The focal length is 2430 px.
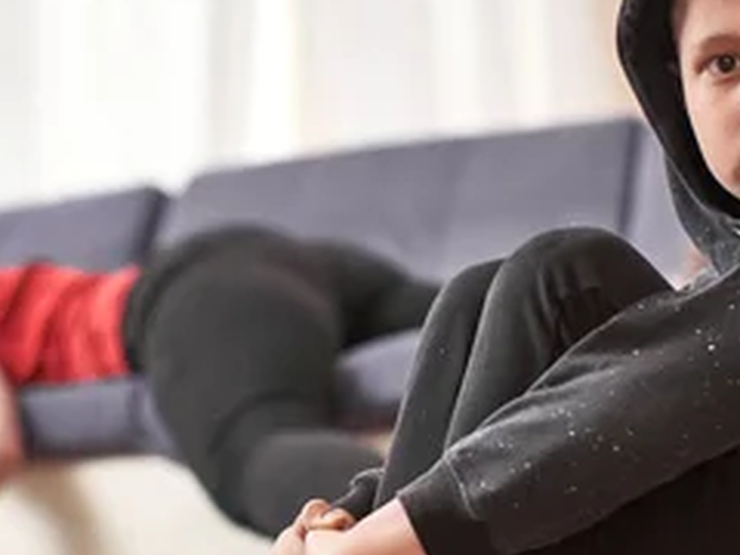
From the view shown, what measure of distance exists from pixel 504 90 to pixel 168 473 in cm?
143

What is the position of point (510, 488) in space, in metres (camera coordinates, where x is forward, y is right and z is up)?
(1.16, 0.07, -0.10)

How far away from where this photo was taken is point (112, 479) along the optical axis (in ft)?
9.57

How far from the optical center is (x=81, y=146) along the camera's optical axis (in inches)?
174

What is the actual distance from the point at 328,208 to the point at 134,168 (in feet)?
3.04

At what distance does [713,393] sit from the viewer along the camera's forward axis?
1.17 metres

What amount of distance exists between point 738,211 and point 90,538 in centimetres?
172

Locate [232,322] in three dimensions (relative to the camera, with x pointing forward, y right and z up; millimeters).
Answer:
(2644, -149, -49)

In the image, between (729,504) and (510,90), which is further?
(510,90)

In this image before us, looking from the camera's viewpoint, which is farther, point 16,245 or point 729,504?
point 16,245

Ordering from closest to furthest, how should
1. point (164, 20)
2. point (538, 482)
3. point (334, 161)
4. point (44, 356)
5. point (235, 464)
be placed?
point (538, 482) < point (235, 464) < point (44, 356) < point (334, 161) < point (164, 20)

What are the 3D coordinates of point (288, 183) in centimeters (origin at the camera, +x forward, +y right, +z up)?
(359, -12, 14)

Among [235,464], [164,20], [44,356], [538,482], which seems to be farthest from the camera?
[164,20]

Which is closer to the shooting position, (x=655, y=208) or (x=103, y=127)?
(x=655, y=208)

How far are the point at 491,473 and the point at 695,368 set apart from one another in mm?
109

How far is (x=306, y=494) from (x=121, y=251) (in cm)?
140

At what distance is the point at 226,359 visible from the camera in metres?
2.60

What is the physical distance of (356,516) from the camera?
1.35 m

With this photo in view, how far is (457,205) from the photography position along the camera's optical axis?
3399mm

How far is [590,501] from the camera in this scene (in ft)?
3.80

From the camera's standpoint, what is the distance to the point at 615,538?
1209mm

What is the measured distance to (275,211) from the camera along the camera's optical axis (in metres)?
3.56

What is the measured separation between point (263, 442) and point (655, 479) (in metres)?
1.34
